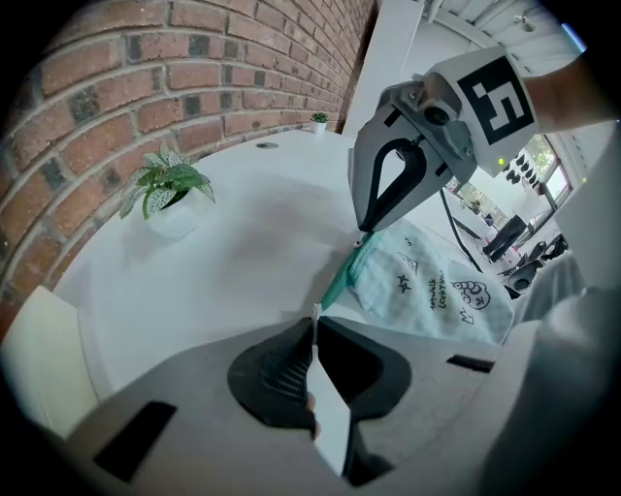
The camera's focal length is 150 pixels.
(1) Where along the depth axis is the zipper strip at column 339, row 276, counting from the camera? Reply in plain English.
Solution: It's about 4.9 inches away.
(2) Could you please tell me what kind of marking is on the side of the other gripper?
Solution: A black-and-white square marker
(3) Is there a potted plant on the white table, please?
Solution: Yes, there is.
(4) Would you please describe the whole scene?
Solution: Two grippers are working over a white table, holding the green edge of a pale fabric item that has dark drawings and lettering on it. Potted plants stand on the table beside a brick wall. A bright room with windows is visible in the background on the right.
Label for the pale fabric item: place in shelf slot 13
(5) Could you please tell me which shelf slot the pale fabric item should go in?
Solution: Shelf slot 13
